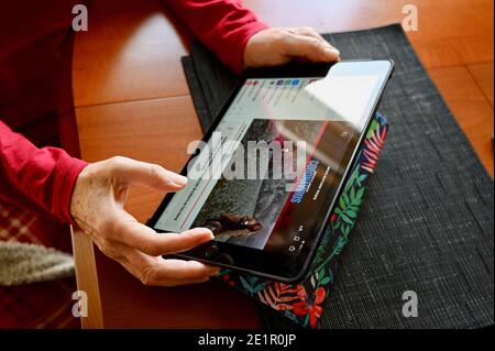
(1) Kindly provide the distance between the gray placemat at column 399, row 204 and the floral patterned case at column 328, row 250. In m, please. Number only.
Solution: 0.116
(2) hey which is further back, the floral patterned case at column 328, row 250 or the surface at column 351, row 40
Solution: surface at column 351, row 40
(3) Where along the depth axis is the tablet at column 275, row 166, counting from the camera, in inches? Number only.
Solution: 29.4
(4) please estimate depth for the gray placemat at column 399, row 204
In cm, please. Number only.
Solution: 83.8
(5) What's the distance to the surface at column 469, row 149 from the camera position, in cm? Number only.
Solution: 89.0
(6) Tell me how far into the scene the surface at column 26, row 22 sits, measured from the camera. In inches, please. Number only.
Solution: 35.5
